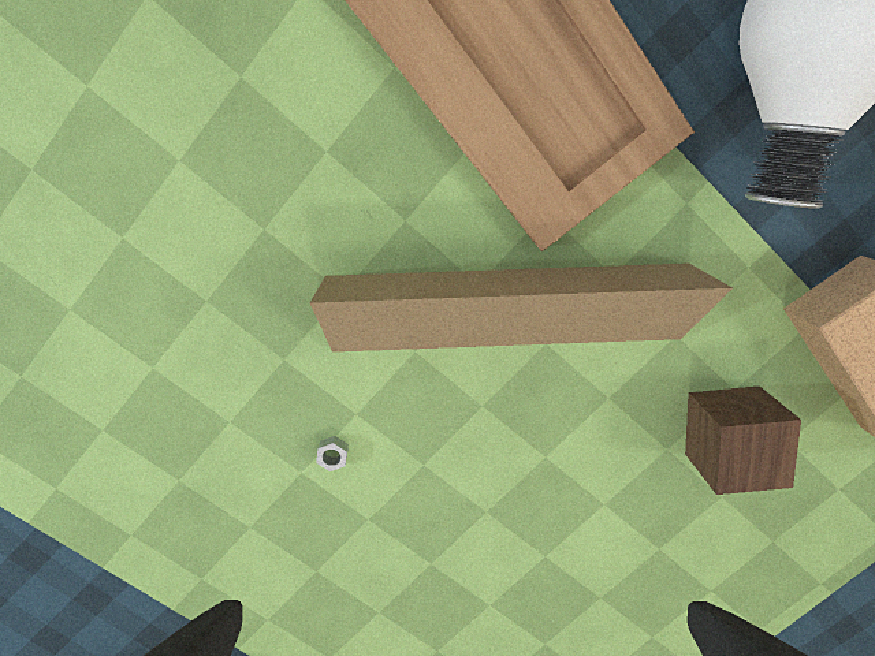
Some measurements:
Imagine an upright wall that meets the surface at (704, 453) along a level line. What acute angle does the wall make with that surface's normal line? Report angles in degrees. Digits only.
90
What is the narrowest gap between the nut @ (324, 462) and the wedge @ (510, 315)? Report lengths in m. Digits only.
0.040
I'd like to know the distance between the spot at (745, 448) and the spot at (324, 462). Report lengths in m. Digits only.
0.177
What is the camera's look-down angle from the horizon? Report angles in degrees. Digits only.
70
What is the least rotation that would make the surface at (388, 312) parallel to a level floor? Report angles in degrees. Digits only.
48
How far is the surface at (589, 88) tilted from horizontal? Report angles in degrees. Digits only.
0
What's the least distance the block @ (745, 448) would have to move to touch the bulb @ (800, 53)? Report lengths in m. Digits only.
0.084
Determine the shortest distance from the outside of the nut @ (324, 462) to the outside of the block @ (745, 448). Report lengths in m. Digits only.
0.154
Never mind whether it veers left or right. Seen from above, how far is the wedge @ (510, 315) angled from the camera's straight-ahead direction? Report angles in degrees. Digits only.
87
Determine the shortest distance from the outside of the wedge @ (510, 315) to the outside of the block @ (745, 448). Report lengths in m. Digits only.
0.026
